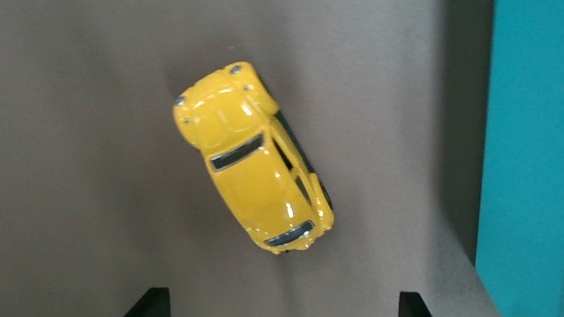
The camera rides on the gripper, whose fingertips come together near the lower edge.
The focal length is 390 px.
Operator: how much to move the arm left or right and up or down so it lines up with the yellow beetle car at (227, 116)
A. 29 millimeters right; 84 millimeters up
B. 29 millimeters right; 84 millimeters down
C. 29 millimeters left; 84 millimeters down
D. 29 millimeters left; 84 millimeters up
Robot: D.
Operator: How far past the fingertips, in the pointing direction, is the yellow beetle car?
A. 31 millimeters
B. 66 millimeters
C. 142 millimeters
D. 305 millimeters
Robot: A.
